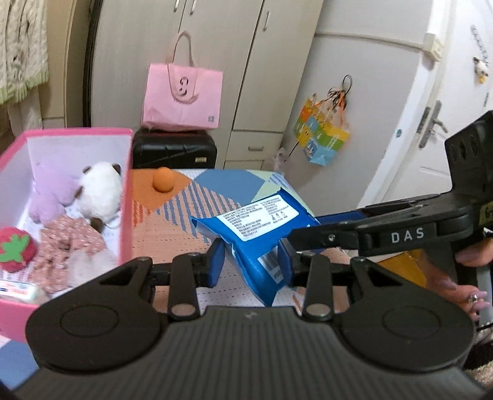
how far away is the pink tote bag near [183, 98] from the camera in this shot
Roughly 85.8 cm
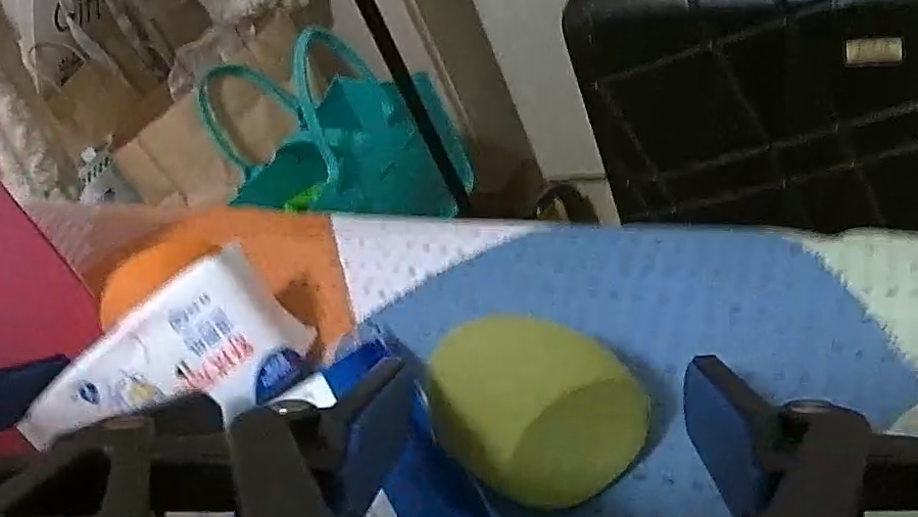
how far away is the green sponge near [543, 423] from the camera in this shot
Roughly 14.4 cm
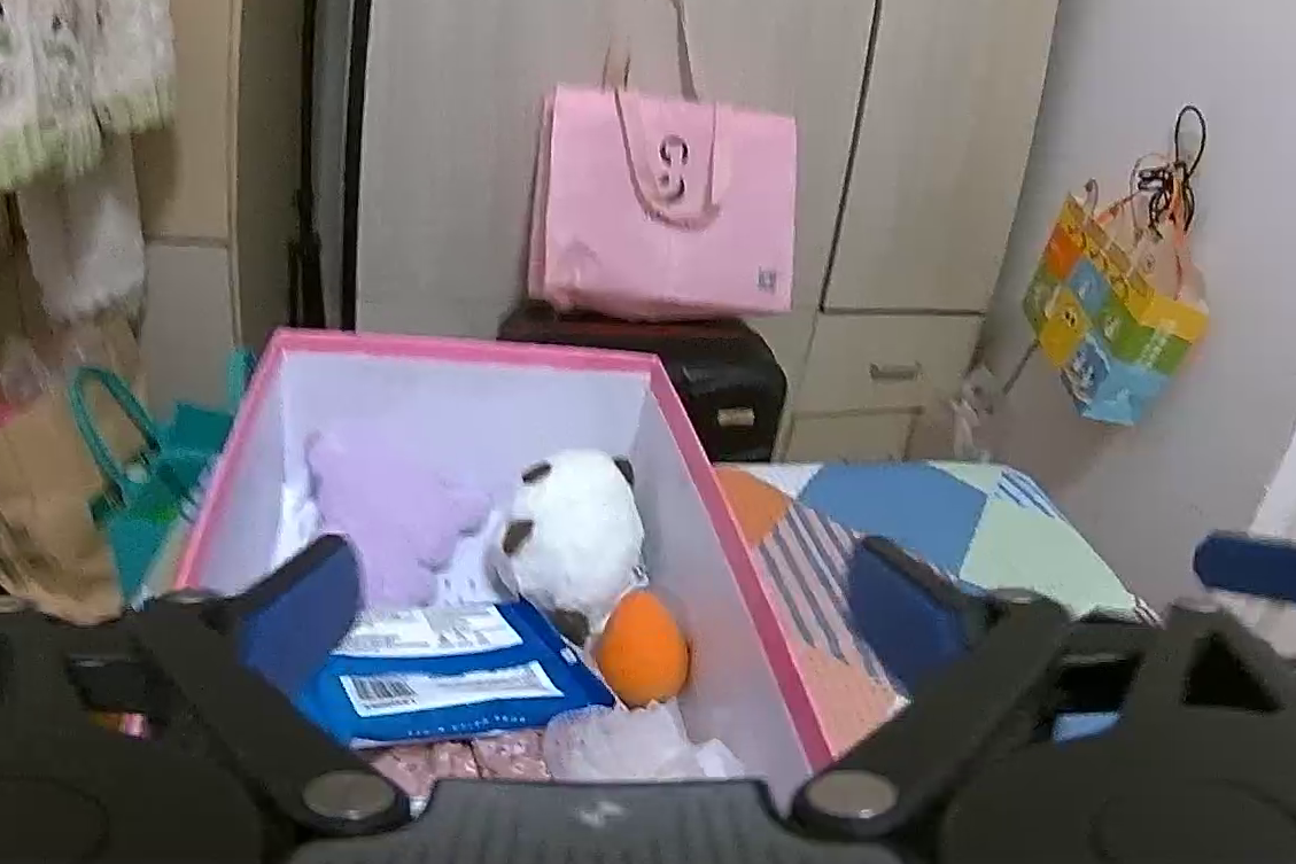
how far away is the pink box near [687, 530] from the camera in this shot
Roughly 38.9 cm
